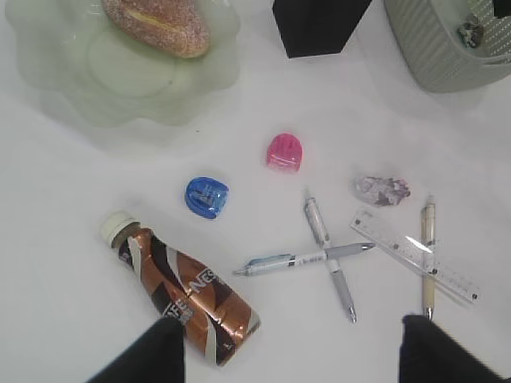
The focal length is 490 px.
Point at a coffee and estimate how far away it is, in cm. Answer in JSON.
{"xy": [184, 293], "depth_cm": 41.4}
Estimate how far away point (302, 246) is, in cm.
51.7
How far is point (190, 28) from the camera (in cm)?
50.1
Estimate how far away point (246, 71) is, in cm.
56.3
